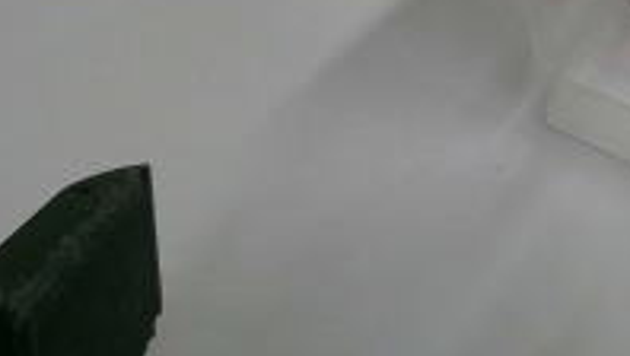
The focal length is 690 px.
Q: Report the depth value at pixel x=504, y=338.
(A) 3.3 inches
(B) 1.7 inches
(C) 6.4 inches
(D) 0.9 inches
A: C
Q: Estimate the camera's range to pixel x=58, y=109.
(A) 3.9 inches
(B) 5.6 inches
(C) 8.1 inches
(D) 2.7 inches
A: C
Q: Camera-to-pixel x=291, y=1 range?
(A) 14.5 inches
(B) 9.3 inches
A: B
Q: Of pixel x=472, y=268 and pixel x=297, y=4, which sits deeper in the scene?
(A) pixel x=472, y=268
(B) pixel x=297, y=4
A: B
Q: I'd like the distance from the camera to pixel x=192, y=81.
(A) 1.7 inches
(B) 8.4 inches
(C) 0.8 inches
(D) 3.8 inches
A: B
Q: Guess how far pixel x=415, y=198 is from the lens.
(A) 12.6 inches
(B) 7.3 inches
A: B
